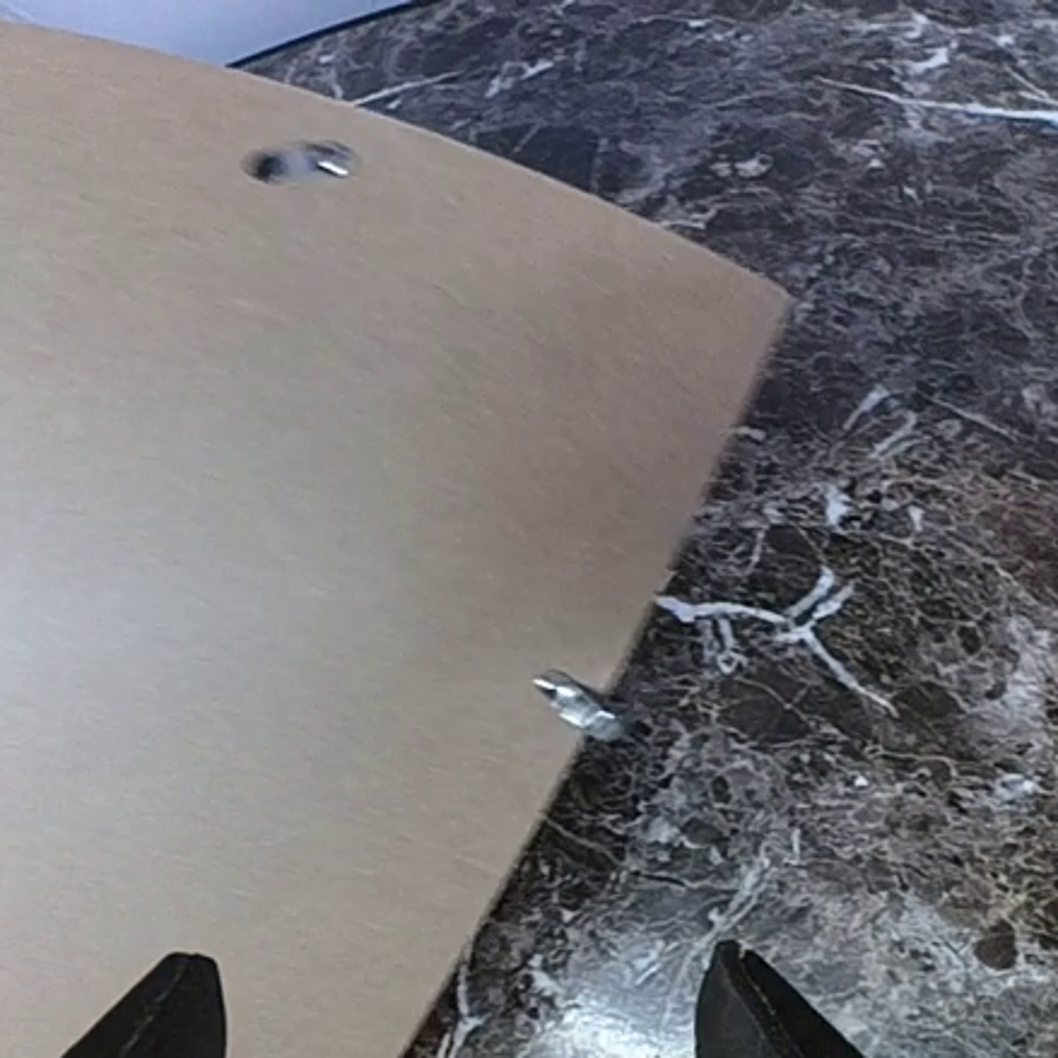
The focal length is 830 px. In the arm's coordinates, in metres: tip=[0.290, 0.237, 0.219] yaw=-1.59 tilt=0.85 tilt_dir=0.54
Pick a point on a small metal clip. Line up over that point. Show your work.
Small metal clip: at (579, 704)
Where the gripper would land: (773, 848)
Offset right in the image ≈ -0.028 m
Offset up in the image ≈ 0.046 m
Image right, in the arm's axes = (cos(yaw), sin(yaw)) = (cos(-1.59), sin(-1.59)) = (-0.019, -1.000)
Image up, in the arm's axes = (-sin(yaw), cos(yaw)) = (1.000, -0.019)
Move = offset right × image right + offset up × image up = -0.028 × (-0.019, -1.000) + 0.046 × (1.000, -0.019) = (0.047, 0.027) m
Target = tip + move = (0.290, 0.237) + (0.047, 0.027) = (0.337, 0.264) m
Distance to move = √(0.047² + 0.027²) = 0.054 m
Lined up already (within 0.02 m)? 0.054 ≥ 0.02, so no
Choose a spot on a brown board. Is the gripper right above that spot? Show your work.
Brown board: at (198, 492)
Where the gripper would land: (773, 848)
Offset right in the image ≈ -0.097 m
Offset up in the image ≈ 0.095 m
Image right, in the arm's axes = (cos(yaw), sin(yaw)) = (cos(-1.59), sin(-1.59)) = (-0.019, -1.000)
Image up, in the arm's axes = (-sin(yaw), cos(yaw)) = (1.000, -0.019)
Move = offset right × image right + offset up × image up = -0.097 × (-0.019, -1.000) + 0.095 × (1.000, -0.019) = (0.097, 0.095) m
Target = tip + move = (0.290, 0.237) + (0.097, 0.095) = (0.387, 0.332) m
Distance to move = √(0.097² + 0.095²) = 0.136 m
Lined up (within 0.02 m)? 0.136 ≥ 0.02, so no
